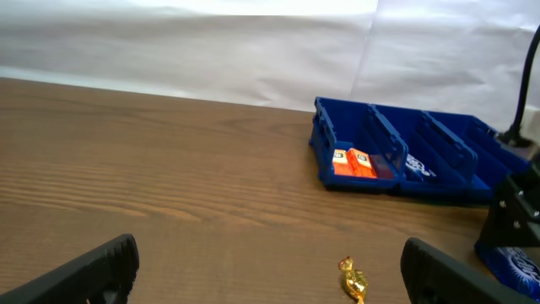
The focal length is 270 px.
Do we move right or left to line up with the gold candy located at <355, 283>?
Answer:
right
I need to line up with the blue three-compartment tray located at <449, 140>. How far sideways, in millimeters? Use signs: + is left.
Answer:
-269
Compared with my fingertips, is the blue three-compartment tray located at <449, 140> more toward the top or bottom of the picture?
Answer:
top
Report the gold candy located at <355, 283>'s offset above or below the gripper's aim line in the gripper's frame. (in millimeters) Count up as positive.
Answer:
-156
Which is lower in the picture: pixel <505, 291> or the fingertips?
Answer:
pixel <505, 291>
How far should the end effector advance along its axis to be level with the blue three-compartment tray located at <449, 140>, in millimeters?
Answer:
311
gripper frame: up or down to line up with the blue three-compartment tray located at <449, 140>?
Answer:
down
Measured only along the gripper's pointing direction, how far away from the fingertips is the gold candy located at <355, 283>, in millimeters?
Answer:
112
